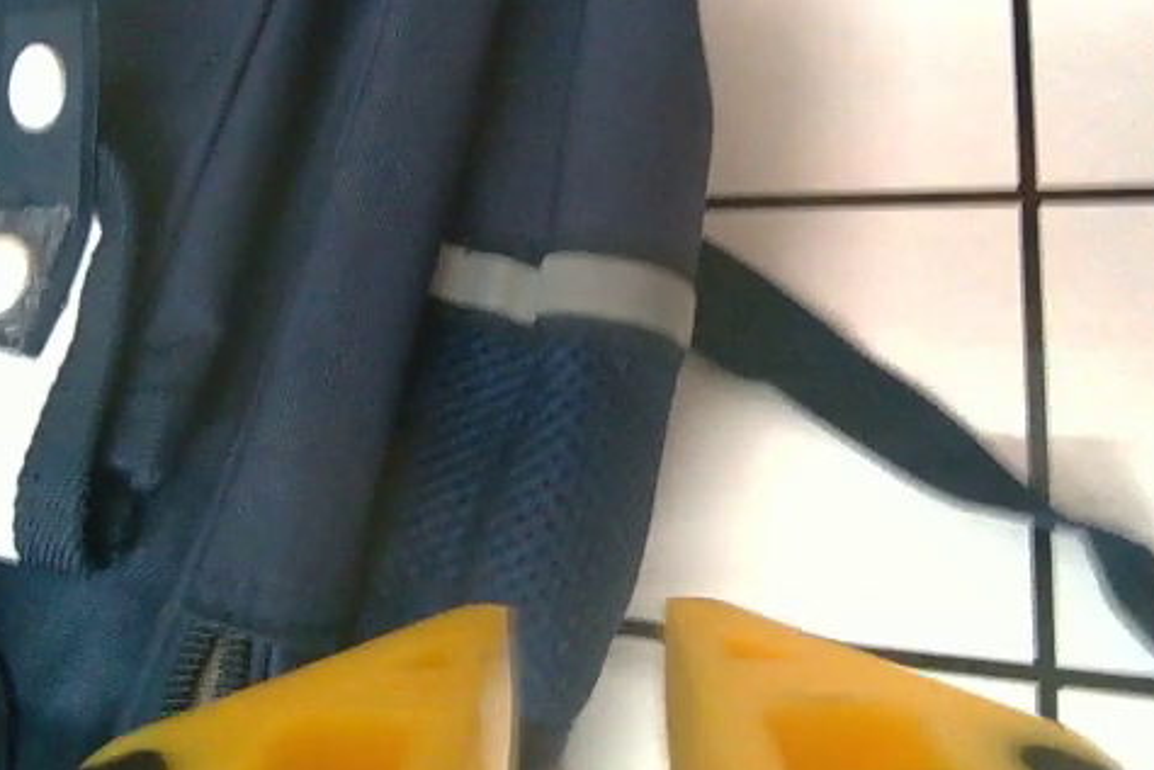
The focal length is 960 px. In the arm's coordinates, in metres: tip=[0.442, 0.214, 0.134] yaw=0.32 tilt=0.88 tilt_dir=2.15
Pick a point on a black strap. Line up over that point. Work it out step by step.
Black strap: at (885, 411)
Going straight down, the gripper lands at: (757, 666)
Gap right in the image: about 0.032 m
Gap up in the image: about 0.050 m
Image right, in the arm's axes = (cos(yaw), sin(yaw)) = (cos(0.32), sin(0.32)) = (0.949, 0.315)
Image up, in the arm's axes = (-sin(yaw), cos(yaw)) = (-0.315, 0.949)
Move = gap right * image right + gap up * image up = 0.032 * (0.949, 0.315) + 0.050 * (-0.315, 0.949) = (0.015, 0.058) m
New position = tip + move = (0.442, 0.214) + (0.015, 0.058) = (0.457, 0.272) m
Distance to move = sqrt(0.015^2 + 0.058^2) = 0.060 m
Lined up already (within 0.02 m)? 0.060 >= 0.02, so no
